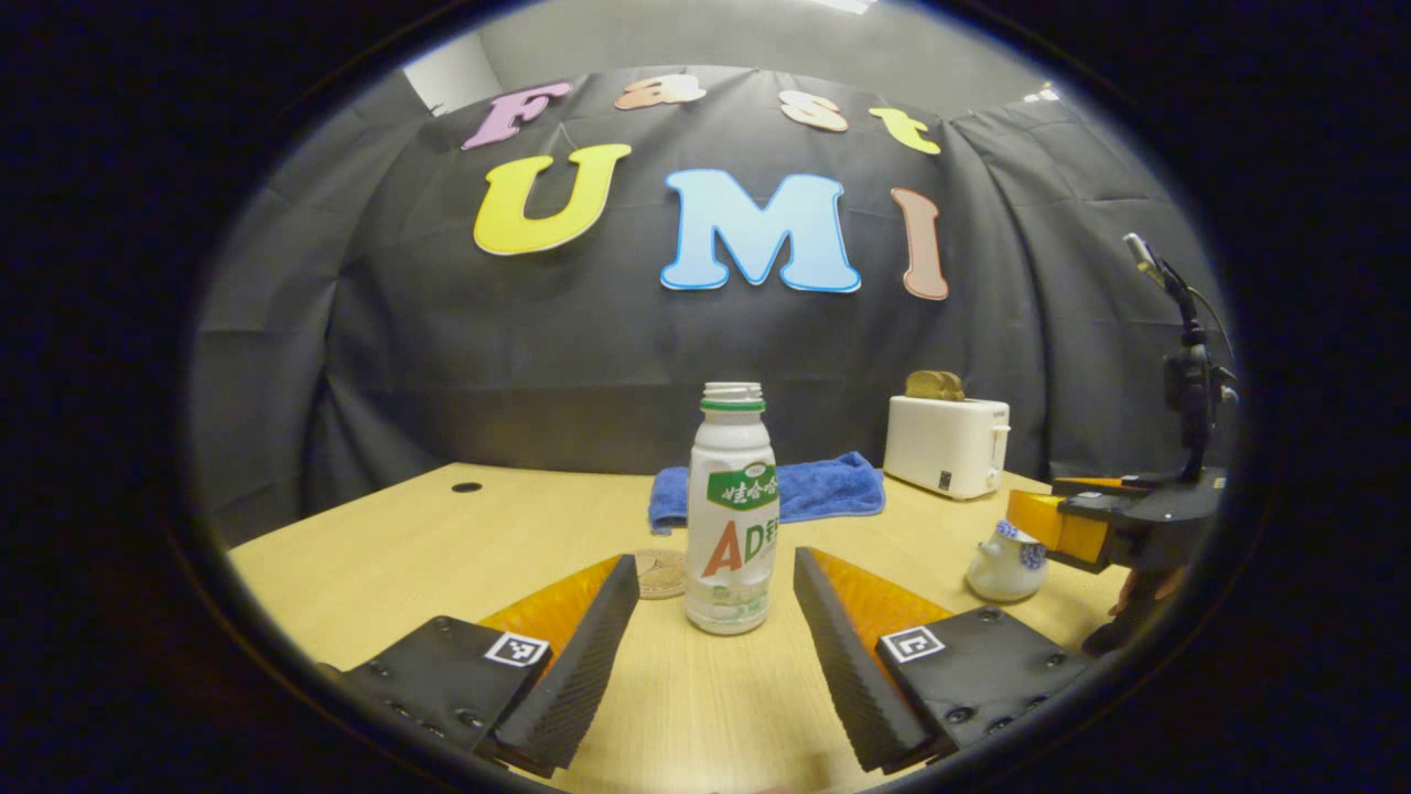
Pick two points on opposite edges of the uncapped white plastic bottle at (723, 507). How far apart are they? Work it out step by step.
Physical size ≈ 5.5 cm
Opposite edges: (688, 507), (780, 509)
Size in the image = √((780 - 688)² + (509 - 507)²) = 92 px
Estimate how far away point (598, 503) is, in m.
0.475
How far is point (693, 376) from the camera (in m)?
0.586
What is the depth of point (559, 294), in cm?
55.9
